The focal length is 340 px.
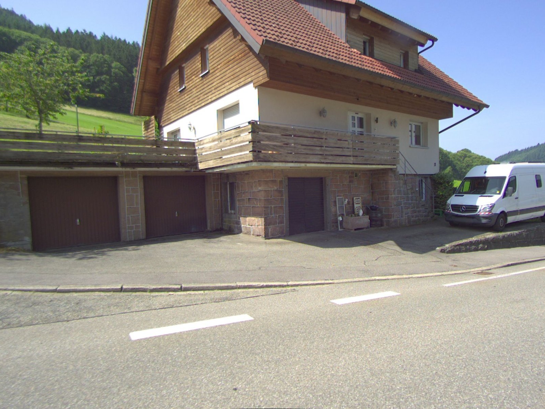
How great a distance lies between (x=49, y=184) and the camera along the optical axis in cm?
1024

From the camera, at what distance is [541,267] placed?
340 inches

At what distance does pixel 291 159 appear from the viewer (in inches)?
407

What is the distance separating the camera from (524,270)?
27.0ft

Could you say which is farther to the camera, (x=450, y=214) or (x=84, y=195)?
(x=450, y=214)

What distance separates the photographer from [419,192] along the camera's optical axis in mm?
17690

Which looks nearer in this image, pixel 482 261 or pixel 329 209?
pixel 482 261

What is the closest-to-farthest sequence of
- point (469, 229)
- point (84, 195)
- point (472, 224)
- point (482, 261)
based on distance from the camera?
point (482, 261) < point (84, 195) < point (469, 229) < point (472, 224)

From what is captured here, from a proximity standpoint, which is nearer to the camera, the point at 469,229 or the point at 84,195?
the point at 84,195

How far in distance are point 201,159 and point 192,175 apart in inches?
48.1

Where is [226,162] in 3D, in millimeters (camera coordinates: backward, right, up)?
(-10410, -1441, 1267)

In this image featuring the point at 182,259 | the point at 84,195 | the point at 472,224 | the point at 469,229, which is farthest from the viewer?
the point at 472,224

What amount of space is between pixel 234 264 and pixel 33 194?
6.96 m

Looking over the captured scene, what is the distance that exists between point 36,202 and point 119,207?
2.26 metres

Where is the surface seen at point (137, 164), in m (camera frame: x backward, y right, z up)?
(-10.84, -4.37, 1.25)

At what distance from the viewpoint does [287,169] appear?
11795 mm

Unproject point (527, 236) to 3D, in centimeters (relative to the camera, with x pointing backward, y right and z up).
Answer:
(-1355, 1033, -122)

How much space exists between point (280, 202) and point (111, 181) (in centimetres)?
573

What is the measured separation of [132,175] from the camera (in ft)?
37.4

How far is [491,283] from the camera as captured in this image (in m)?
6.75

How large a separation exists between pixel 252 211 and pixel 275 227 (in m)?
0.95

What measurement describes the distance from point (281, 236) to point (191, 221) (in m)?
3.87

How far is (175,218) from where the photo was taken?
1261cm
